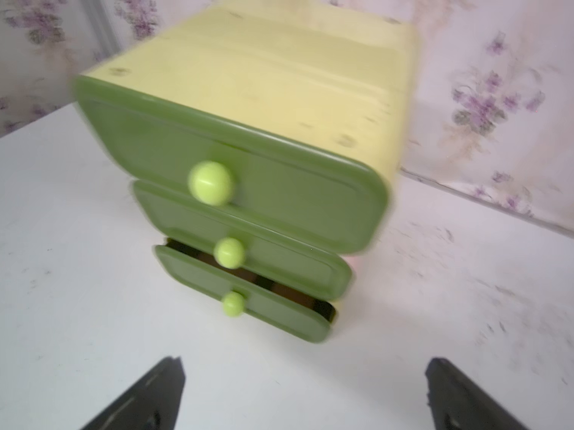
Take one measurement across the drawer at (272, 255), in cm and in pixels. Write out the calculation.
Actual size: about 19.2 cm
Endpoints: (138, 202), (347, 285)
Size in pixels = sqrt((347 - 138)^2 + (285 - 202)^2) = 225 px
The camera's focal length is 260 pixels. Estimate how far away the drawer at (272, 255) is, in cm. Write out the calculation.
Distance from the camera = focal length * actual size / size in pixels = 260 * 19.2 / 225 = 22.2 cm
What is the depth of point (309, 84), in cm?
16.6
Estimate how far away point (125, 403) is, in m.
0.072
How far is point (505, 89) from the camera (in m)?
0.374
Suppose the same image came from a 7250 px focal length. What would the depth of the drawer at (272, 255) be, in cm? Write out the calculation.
Distance from the camera = focal length * actual size / size in pixels = 7250 * 19.2 / 225 = 618.7 cm
